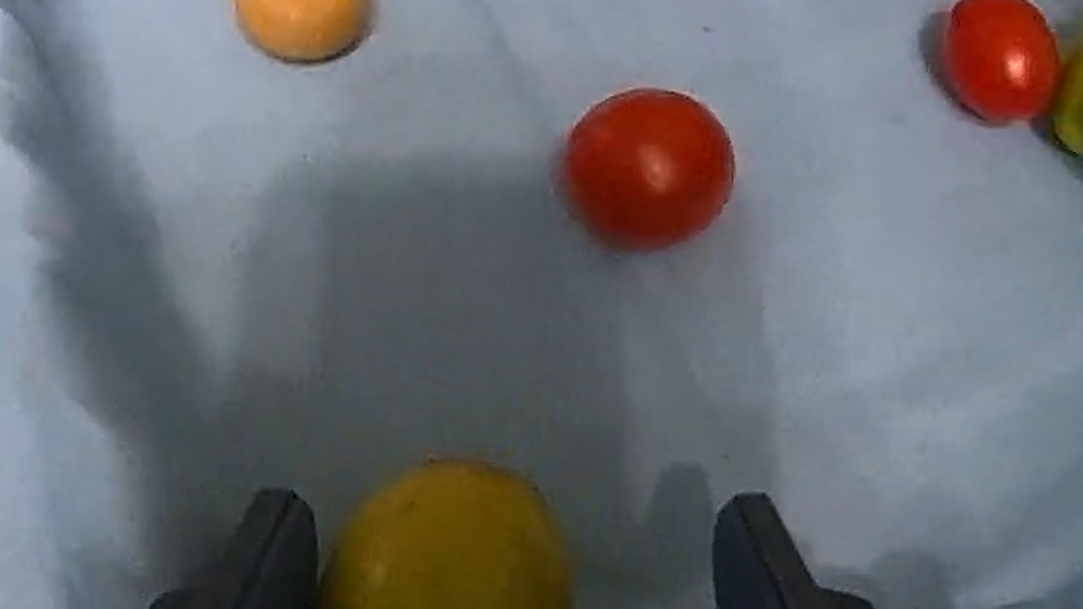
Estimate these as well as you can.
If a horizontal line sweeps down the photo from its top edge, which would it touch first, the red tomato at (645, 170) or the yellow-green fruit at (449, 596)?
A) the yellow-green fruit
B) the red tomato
B
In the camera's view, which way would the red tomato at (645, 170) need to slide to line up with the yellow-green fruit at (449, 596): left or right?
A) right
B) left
B
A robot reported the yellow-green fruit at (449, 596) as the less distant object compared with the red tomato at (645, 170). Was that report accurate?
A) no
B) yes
B
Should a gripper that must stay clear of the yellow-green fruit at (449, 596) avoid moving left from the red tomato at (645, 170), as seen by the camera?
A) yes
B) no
A
